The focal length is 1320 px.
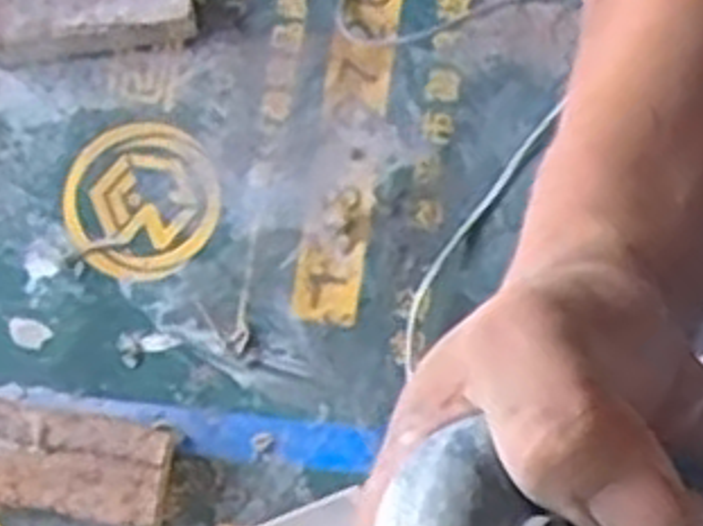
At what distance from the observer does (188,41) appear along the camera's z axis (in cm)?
140.6

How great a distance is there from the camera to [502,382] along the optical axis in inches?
10.84

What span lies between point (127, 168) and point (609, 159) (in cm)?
104.7

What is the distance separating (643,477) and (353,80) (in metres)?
1.163

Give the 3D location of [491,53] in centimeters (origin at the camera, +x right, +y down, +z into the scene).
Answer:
(14.4, -21.7, 141.1)

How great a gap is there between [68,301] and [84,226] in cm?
8.2

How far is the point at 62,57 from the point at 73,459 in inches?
16.91

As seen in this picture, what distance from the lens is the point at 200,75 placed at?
1.399m

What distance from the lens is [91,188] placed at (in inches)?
53.19

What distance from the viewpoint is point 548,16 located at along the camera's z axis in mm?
1424

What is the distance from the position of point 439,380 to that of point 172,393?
101.6 cm

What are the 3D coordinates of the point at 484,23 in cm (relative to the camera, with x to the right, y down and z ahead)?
(13.8, -24.8, 141.9)

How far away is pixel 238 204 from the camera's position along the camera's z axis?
1353 mm

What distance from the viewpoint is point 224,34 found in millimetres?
1415

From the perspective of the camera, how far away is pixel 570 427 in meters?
0.264

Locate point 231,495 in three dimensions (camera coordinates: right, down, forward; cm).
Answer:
(-11.7, 22.7, 127.0)

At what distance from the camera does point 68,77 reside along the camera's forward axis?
138.9 cm
